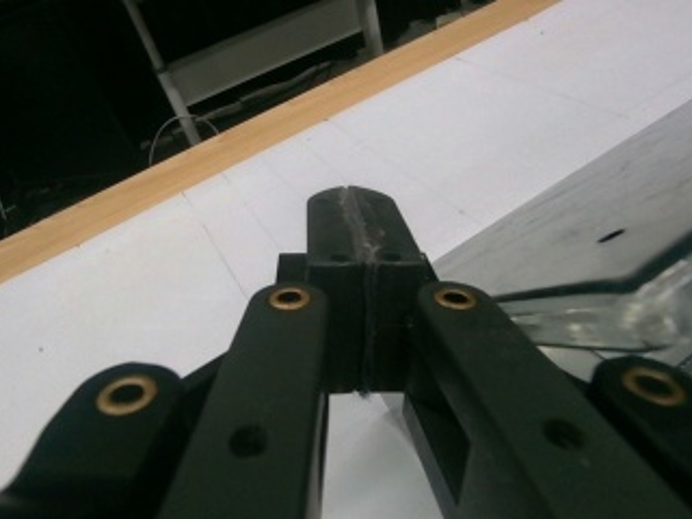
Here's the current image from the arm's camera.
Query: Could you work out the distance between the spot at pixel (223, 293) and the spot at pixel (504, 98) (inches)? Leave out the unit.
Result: 9.0
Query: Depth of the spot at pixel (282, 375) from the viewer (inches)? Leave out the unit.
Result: 2.4
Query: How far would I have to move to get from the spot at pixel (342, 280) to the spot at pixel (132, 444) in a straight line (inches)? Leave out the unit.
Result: 1.9
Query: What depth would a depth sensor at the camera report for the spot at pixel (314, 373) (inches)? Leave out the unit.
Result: 2.5
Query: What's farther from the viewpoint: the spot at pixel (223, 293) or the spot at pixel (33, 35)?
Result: spot at pixel (33, 35)
